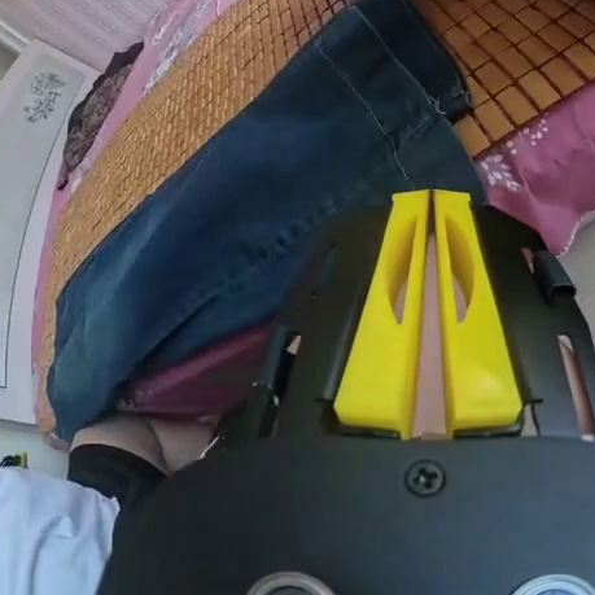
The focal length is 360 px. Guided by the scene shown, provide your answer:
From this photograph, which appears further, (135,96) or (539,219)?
(135,96)

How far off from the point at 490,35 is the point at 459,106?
0.09 meters

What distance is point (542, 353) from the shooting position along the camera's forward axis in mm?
61

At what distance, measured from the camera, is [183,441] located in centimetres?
64.7

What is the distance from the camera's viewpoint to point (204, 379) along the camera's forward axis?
0.48 meters

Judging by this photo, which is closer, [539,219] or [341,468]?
[341,468]

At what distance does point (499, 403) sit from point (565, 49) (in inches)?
10.91

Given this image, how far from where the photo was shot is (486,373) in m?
0.06

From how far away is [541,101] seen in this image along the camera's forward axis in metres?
0.19

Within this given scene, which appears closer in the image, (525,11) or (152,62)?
(525,11)

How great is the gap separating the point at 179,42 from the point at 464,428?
1.14m

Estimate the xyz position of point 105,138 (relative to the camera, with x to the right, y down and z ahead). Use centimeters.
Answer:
(-64.3, -44.0, 105.0)

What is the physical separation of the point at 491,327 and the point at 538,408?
0.065ft

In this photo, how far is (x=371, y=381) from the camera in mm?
70

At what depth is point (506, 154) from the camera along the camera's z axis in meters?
0.22

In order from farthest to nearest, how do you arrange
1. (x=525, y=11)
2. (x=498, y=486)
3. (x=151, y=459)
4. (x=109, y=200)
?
(x=109, y=200) → (x=151, y=459) → (x=525, y=11) → (x=498, y=486)

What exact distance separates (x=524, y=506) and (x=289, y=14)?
63.3 cm

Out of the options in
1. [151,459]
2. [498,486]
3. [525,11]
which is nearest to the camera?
[498,486]

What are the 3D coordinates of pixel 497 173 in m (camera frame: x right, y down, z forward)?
(0.145, -0.089, 0.228)

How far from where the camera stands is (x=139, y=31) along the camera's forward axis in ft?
4.86

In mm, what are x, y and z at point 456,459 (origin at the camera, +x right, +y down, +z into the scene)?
(22, 26, 51)

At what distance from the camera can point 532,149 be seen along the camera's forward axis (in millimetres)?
208

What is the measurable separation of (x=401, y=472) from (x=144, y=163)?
2.519 feet
